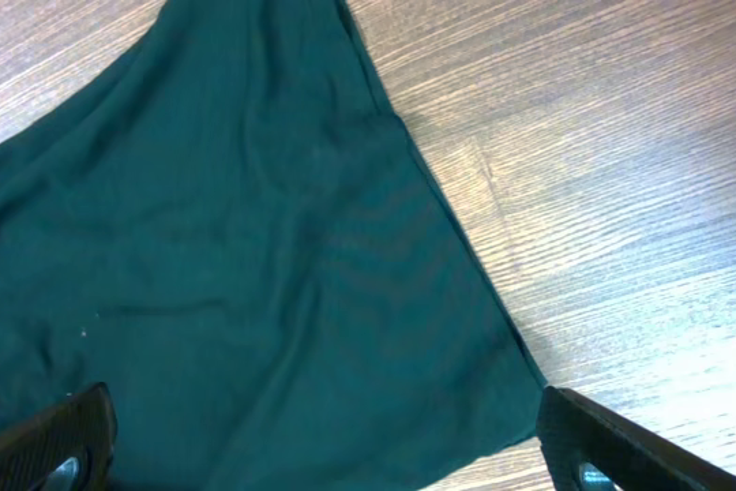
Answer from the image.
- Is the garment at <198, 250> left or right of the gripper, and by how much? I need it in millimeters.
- 101 millimeters to the left, more or less.
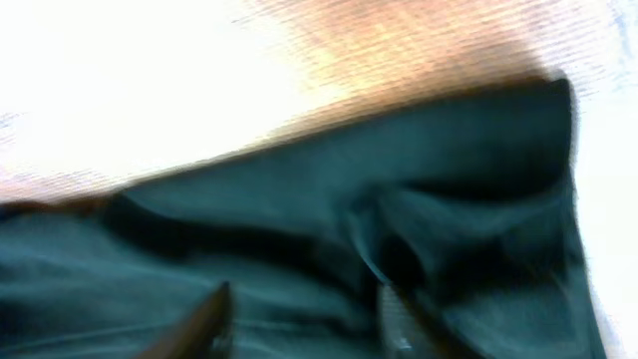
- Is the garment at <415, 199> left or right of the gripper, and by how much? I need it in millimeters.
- 38 millimeters to the right, more or less.
